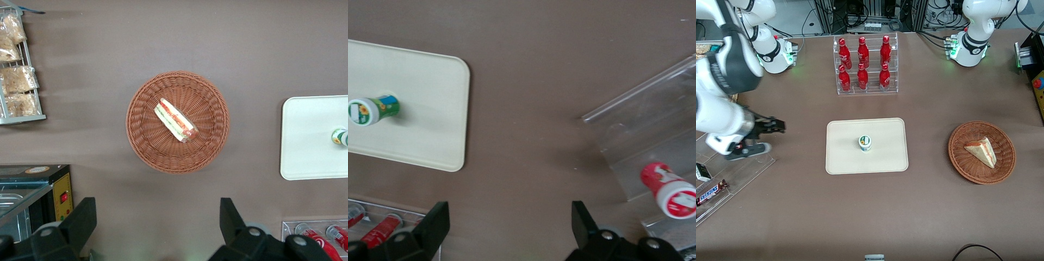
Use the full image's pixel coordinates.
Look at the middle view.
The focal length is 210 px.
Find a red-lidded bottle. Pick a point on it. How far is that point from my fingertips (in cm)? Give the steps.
Where the fingertips would meet: at (511, 202), depth ≈ 15.5 cm
Red-lidded bottle: at (669, 191), depth ≈ 29.5 cm
Forward = object depth − fingertip depth = 29.5 − 15.5 = 14.0 cm
Right of the fingertips ≈ 21.6 cm
Down from the fingertips ≈ 3.4 cm
Total distance = √(forward² + right² + down²) = √(14.0² + 21.6² + 3.4²) = 26.0 cm
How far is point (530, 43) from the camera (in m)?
0.410
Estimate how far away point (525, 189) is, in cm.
51.6
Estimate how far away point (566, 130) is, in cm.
45.8
